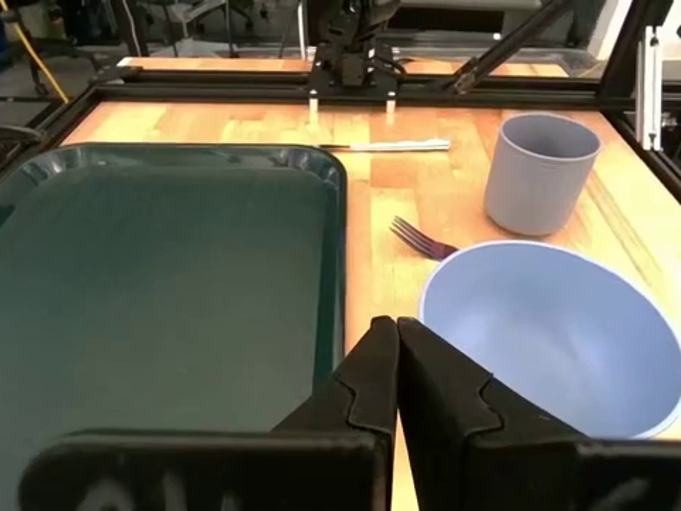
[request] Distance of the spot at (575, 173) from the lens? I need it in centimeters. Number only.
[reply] 38.8
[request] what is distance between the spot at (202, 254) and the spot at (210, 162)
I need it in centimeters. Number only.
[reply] 15.4
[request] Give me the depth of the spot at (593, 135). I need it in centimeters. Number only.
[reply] 40.3
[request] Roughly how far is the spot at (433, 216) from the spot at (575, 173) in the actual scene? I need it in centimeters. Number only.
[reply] 13.3
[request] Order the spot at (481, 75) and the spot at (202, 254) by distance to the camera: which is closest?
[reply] spot at (202, 254)
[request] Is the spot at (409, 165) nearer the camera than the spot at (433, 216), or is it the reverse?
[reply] spot at (433, 216)
